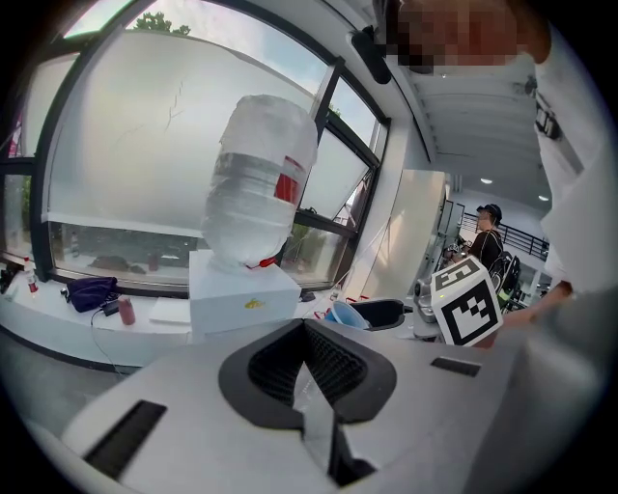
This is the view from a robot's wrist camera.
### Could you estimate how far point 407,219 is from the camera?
around 118cm

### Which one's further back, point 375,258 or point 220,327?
point 375,258

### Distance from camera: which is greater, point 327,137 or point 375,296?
point 375,296

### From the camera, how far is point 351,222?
around 157cm

